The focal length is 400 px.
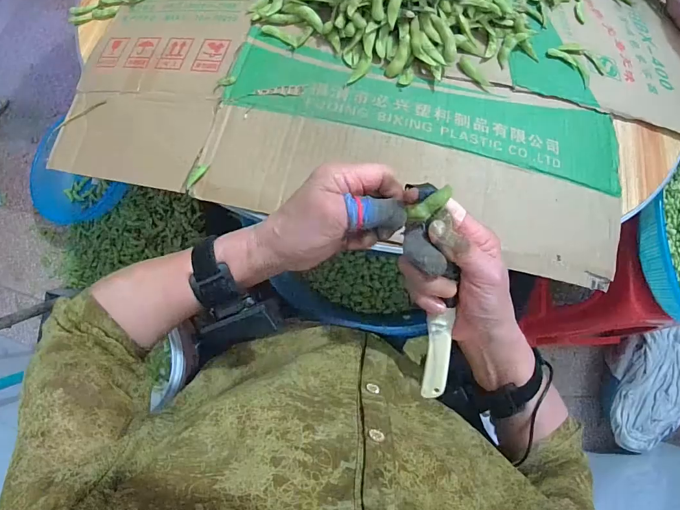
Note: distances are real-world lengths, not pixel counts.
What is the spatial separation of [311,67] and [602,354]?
3.783 feet

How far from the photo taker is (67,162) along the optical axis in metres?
0.395

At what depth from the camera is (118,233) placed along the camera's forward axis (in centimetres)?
107.8

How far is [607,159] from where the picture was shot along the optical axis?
0.411m

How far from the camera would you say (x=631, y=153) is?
1.363 feet

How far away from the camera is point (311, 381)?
32.9 cm

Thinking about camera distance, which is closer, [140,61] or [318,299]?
[140,61]

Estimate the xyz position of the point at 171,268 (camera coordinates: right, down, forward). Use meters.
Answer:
(-0.134, 0.011, 0.299)

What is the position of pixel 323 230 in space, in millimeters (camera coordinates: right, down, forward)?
(-12, -18, 284)

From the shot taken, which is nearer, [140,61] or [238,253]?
[238,253]

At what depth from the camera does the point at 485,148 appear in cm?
40.9

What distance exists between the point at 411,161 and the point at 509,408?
0.871 feet

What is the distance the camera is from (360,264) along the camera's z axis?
0.617 meters

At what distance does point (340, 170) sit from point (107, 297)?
0.218m

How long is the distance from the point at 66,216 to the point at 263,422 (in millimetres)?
1284

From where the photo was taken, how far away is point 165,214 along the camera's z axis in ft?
3.585

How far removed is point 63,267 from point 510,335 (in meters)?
1.333

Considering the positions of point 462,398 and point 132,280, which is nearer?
point 132,280

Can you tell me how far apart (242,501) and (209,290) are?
0.172 metres

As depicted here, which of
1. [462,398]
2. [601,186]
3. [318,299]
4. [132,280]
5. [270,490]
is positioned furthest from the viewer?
[318,299]

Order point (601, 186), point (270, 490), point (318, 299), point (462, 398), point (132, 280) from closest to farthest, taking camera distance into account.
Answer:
point (270, 490)
point (132, 280)
point (462, 398)
point (601, 186)
point (318, 299)

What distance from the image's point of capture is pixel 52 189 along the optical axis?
1137 millimetres

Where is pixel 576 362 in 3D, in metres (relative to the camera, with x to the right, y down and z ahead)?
(0.752, 0.340, 1.065)
